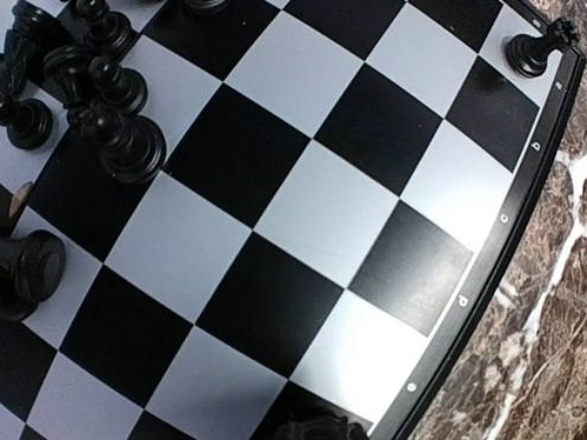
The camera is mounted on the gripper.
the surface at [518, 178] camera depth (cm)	12.4
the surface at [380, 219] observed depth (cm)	11.7
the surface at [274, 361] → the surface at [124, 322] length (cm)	4.5
